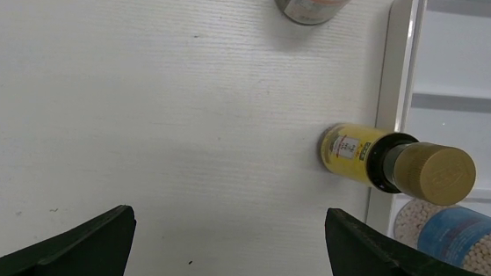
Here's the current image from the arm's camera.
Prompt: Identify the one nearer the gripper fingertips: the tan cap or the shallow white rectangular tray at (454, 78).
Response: The tan cap

